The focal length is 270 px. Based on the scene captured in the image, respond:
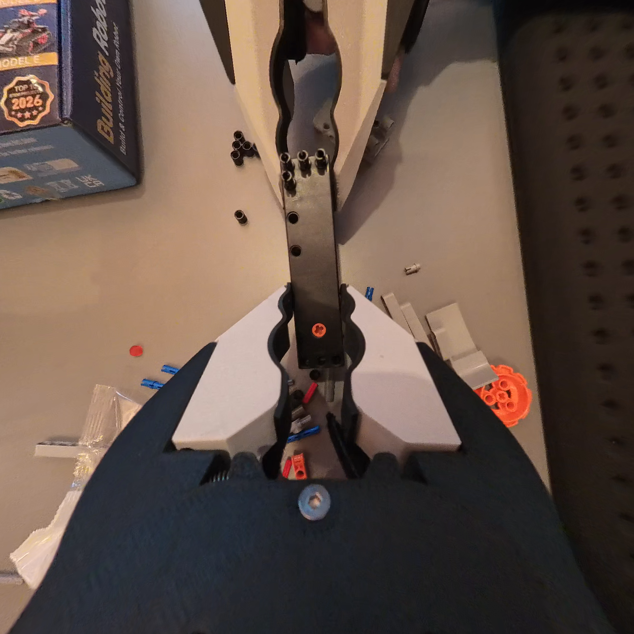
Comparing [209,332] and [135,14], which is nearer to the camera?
[209,332]

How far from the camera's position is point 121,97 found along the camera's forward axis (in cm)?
20.0

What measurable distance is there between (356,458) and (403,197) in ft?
0.62

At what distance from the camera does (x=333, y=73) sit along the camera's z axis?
213 millimetres

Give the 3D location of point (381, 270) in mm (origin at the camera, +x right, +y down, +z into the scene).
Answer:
(48, -35, 197)

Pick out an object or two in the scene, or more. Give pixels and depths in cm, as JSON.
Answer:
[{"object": "long black block", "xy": [314, 240], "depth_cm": 13.1}, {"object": "blue box", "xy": [61, 103], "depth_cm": 15.5}, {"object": "grey table", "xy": [137, 274], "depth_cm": 20.6}]

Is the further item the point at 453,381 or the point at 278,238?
the point at 278,238

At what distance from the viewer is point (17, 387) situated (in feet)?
0.66

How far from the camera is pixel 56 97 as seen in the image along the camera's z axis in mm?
155

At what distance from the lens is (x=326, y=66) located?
0.21 m

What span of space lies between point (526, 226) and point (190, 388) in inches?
9.12

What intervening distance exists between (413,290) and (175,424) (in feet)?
0.57

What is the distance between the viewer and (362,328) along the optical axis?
0.10 m

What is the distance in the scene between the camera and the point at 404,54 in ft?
0.69

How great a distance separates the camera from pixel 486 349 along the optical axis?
188 mm

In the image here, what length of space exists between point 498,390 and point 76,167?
0.33 meters

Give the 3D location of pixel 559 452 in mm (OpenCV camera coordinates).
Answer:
(156, 87, 171)
